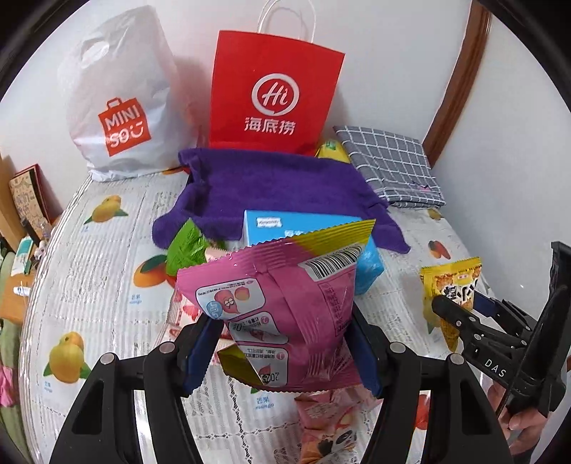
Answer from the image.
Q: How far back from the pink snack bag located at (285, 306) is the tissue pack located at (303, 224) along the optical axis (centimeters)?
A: 16.2
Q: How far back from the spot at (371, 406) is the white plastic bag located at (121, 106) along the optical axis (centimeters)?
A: 5.1
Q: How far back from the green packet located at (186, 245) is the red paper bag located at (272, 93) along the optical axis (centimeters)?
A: 10.6
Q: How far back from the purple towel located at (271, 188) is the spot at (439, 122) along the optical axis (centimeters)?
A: 12.4
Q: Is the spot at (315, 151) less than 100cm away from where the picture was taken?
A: Yep.
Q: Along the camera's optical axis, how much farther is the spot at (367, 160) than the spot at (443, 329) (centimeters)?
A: 28.5
